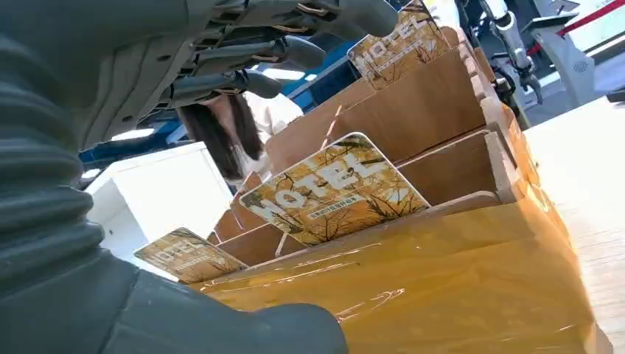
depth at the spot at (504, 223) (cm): 8
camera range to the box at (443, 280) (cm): 10
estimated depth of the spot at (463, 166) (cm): 11
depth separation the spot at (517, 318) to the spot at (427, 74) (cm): 10
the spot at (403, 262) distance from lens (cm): 10
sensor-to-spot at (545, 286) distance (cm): 8
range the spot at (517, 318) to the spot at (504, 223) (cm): 3
